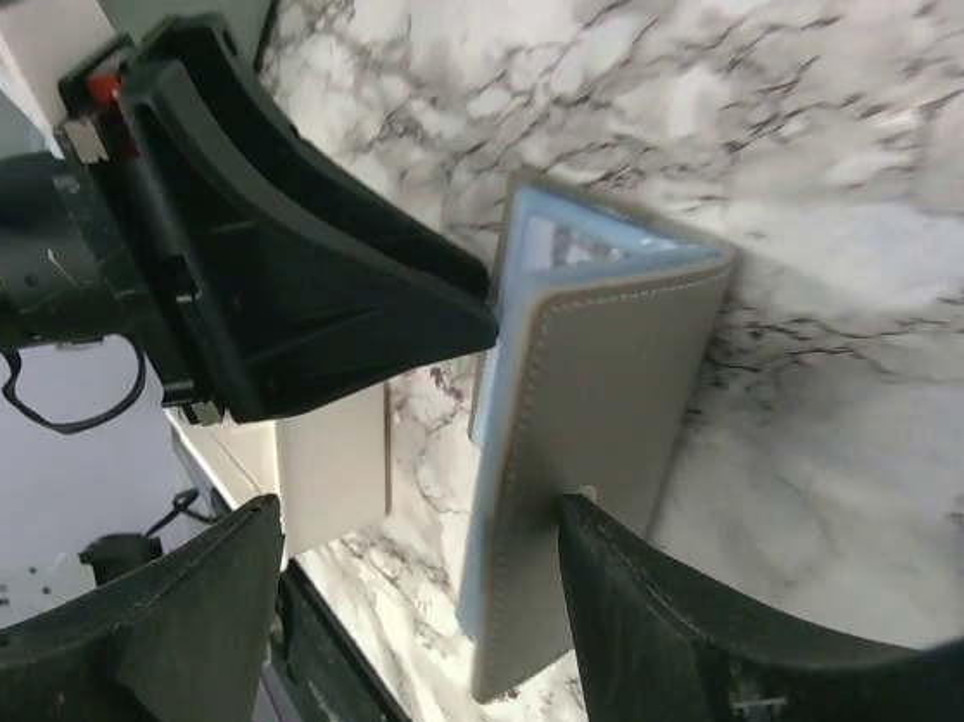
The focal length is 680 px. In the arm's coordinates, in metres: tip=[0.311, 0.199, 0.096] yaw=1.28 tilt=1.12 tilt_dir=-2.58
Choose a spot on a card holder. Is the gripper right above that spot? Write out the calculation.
Card holder: pixel (608, 289)
Spot straight below the gripper: (670, 447)
Gap right in the image ≈ 0.028 m (measured in the arm's xy plane; from this camera angle, the point appears left of the landing spot)
Gap up in the image ≈ 0.047 m
Image right, in the arm's axes = (cos(yaw), sin(yaw)) = (cos(1.28), sin(1.28)) = (0.287, 0.958)
Image up, in the arm's axes = (-sin(yaw), cos(yaw)) = (-0.958, 0.287)
Move = gap right · image right + gap up · image up = 0.028 · (0.287, 0.958) + 0.047 · (-0.958, 0.287) = (-0.037, 0.040) m
New position = tip + move = (0.311, 0.199) + (-0.037, 0.040) = (0.274, 0.239) m
Distance to move = √((-0.037)² + 0.040²) = 0.054 m
Lined up (within 0.02 m)? 0.054 ≥ 0.02, so no
